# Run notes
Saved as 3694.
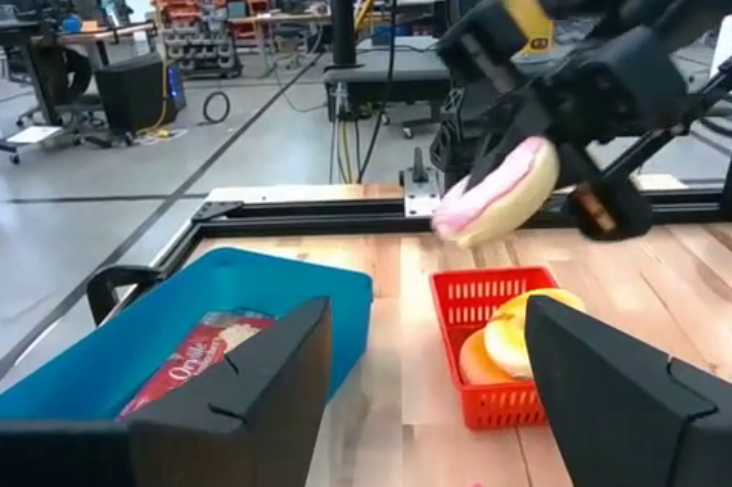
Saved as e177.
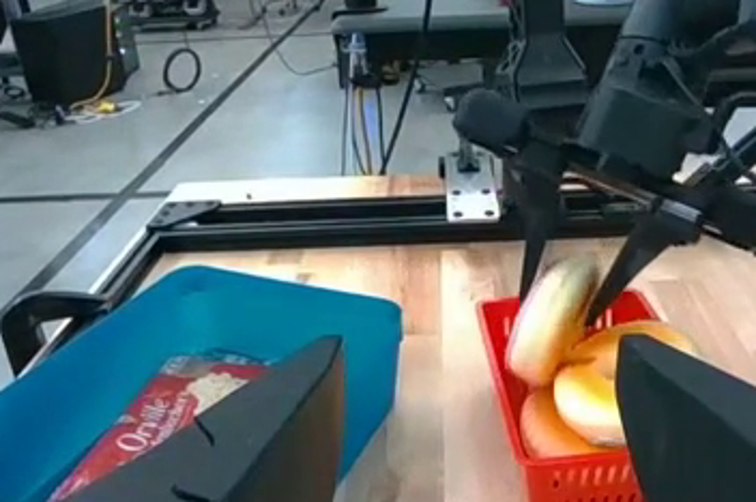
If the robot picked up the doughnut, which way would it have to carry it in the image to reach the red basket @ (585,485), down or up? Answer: Down
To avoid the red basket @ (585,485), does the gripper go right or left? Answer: Left
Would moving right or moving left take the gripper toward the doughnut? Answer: Right
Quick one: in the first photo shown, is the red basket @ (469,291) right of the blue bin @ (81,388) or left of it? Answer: Right
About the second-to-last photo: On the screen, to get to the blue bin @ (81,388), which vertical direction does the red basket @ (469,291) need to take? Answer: Down
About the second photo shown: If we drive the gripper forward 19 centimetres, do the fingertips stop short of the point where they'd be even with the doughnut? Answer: Yes
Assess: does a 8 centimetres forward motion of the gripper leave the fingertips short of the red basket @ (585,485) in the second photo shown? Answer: Yes
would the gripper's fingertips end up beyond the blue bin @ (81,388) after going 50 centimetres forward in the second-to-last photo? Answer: Yes
